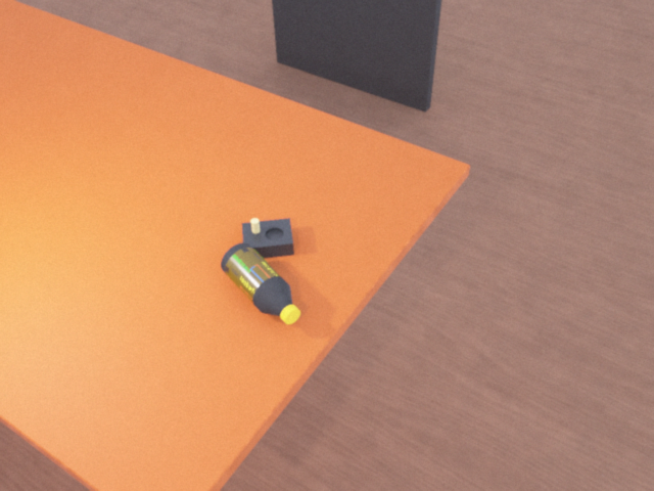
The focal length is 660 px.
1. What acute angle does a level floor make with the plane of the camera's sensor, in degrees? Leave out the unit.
45
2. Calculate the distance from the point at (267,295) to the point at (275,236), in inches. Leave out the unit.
6.7
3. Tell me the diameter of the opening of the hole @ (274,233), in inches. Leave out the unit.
1.3
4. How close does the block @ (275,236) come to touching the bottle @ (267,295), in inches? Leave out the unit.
0.3
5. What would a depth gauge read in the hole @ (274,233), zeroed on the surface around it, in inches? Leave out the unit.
0.3
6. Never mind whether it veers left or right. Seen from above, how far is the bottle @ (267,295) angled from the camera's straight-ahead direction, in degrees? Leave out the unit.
37
